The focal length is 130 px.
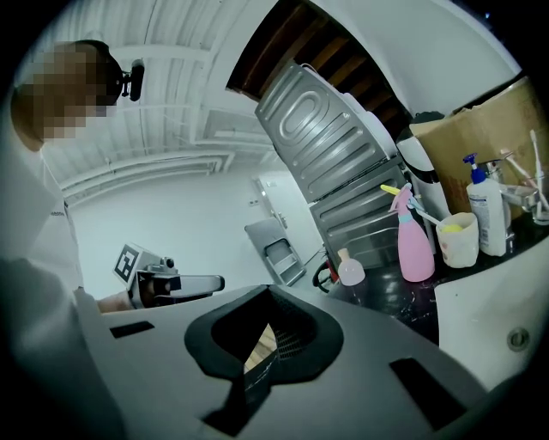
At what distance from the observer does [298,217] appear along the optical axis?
279.6cm

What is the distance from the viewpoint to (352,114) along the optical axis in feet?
1.435

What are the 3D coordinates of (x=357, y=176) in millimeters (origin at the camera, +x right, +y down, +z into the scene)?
(386, -204, 521)

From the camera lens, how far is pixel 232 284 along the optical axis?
170.9 centimetres

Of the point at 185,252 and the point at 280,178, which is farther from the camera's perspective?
the point at 280,178

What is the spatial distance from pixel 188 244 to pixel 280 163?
2.618m

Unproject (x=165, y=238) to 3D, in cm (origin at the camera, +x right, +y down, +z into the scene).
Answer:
(-144.9, 23.4, 144.7)

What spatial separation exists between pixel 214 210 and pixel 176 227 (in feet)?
2.008

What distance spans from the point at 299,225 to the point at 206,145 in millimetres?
2256

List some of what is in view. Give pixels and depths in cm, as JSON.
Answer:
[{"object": "bottle", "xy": [351, 271], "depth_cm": 33.8}]

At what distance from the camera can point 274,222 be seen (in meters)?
2.272

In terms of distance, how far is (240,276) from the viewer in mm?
1802

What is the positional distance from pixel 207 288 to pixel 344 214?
65.5 centimetres

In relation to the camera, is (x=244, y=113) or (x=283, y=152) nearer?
(x=283, y=152)

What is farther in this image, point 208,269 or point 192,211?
point 192,211

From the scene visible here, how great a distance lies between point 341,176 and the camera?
22.46 inches

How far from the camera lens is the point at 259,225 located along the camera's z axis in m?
2.061

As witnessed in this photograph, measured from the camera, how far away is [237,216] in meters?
2.122
